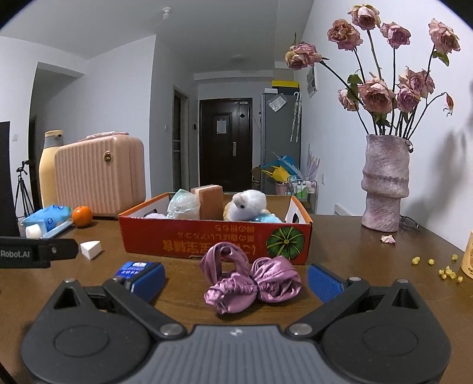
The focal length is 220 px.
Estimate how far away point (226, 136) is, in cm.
480.1
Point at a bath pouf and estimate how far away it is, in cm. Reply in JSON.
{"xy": [183, 205], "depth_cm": 39.0}
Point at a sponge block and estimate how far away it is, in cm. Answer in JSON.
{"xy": [211, 201], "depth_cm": 46.3}
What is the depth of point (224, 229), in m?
0.339
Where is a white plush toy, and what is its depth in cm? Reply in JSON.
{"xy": [247, 204], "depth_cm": 38.7}
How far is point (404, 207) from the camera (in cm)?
64.5
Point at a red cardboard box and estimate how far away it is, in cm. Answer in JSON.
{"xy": [207, 239], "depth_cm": 34.8}
